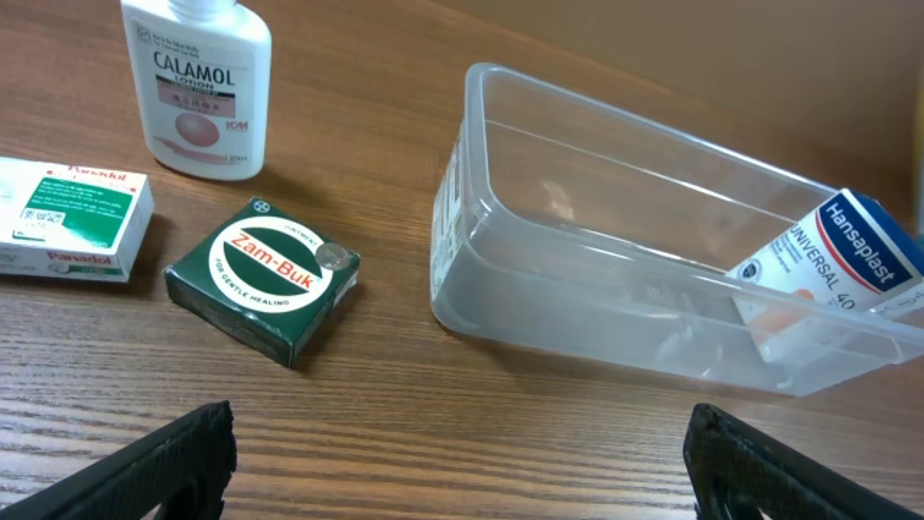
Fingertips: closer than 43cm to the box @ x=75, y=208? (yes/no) Yes.
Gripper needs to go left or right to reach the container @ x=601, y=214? right
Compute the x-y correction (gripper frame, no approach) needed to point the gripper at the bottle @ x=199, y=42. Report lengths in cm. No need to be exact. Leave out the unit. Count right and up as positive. [-12, 7]
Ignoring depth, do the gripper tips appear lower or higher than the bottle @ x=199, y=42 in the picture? Lower.
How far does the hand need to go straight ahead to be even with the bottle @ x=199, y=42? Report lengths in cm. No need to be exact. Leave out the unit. 16
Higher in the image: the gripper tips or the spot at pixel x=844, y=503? The gripper tips.
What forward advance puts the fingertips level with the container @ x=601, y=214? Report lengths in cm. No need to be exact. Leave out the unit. 27
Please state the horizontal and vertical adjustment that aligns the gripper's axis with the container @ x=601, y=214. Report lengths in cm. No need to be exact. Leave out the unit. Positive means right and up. [11, -5]
